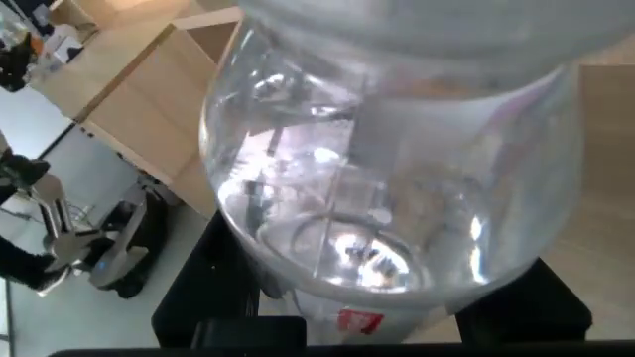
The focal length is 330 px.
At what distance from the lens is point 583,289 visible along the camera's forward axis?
288 mm
